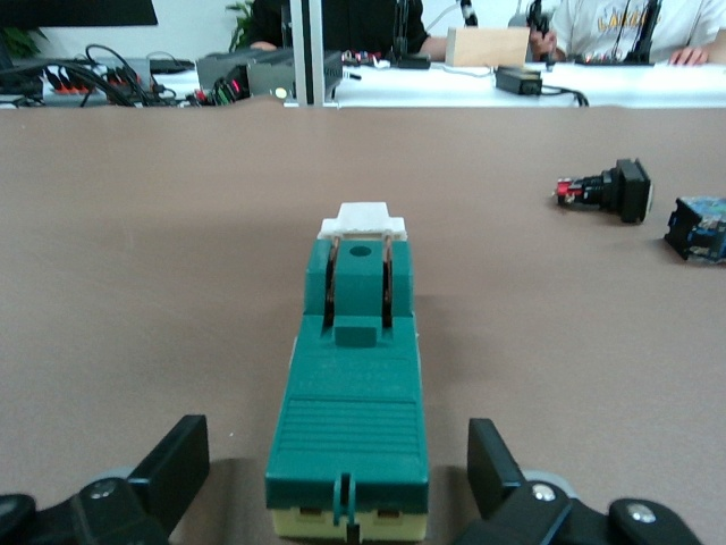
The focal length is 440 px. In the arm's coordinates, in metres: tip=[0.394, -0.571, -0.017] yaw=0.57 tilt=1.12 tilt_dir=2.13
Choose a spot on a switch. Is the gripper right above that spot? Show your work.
Switch: pixel (352, 409)
Spot straight below the gripper: (338, 443)
Offset right in the picture ~ 0.006 m
Offset up in the picture ~ -0.015 m, after correcting for the viewing angle (in raw pixels, the point is above the landing spot)
Picture right, in the arm's axes = (cos(yaw), sin(yaw)) = (cos(0.57), sin(0.57)) = (0.842, 0.540)
Picture up, in the arm's axes = (-sin(yaw), cos(yaw)) = (-0.540, 0.842)
Move = offset right * picture right + offset up * picture up = 0.006 * (0.842, 0.540) + (-0.015) * (-0.540, 0.842) = (0.013, -0.009) m
Goal = tip + move = (0.394, -0.571) + (0.013, -0.009) = (0.407, -0.580) m
Length of the move = sqrt(0.013**2 + (-0.009)**2) = 0.016 m
Lined up (within 0.02 m)? 0.016 < 0.02, so yes
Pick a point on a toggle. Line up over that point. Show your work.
Toggle: pixel (363, 218)
Spot straight below the gripper: (338, 443)
Offset right in the picture ~ 0.009 m
Offset up in the picture ~ 0.079 m
Picture right, in the arm's axes = (cos(yaw), sin(yaw)) = (cos(0.57), sin(0.57)) = (0.842, 0.540)
Picture up, in the arm's axes = (-sin(yaw), cos(yaw)) = (-0.540, 0.842)
Move = offset right * picture right + offset up * picture up = 0.009 * (0.842, 0.540) + 0.079 * (-0.540, 0.842) = (-0.035, 0.071) m
Goal = tip + move = (0.394, -0.571) + (-0.035, 0.071) = (0.359, -0.500) m
Length of the move = sqrt((-0.035)**2 + 0.071**2) = 0.079 m
Lined up already (within 0.02 m)? 0.079 >= 0.02, so no
